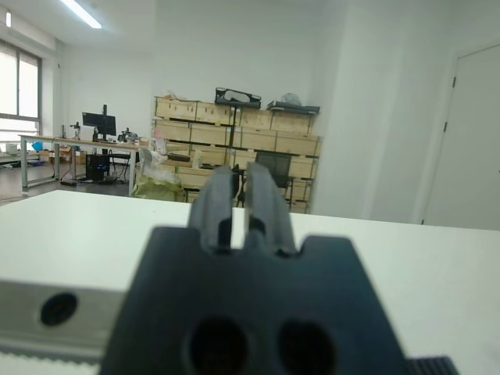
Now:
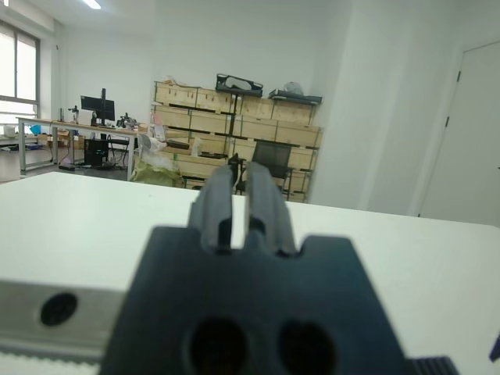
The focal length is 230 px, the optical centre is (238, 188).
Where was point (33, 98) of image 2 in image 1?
[35, 115]
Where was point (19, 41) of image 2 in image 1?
[22, 60]
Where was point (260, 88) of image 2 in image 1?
[258, 100]
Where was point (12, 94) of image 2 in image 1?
[15, 112]
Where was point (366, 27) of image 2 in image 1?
[359, 38]
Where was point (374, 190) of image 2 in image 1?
[376, 197]
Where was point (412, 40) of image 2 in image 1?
[405, 48]
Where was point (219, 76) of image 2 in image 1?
[217, 90]
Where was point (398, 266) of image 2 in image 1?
[405, 276]
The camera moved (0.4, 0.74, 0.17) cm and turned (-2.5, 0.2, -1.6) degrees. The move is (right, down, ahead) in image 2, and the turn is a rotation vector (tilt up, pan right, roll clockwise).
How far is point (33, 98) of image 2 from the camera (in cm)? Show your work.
In image 1: (35, 115)
Lens distortion: small
With the camera's turn undone = (35, 115) rotated by (2.5, -0.2, 1.6) degrees = (33, 98)
Disparity in x = 33 − 33 = 0 px, too small to triangulate
Depth by eye ≈ 422.5 cm
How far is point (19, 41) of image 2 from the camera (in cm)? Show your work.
In image 1: (22, 60)
Lens distortion: too large to triangulate
Depth by eye ≈ 380.4 cm
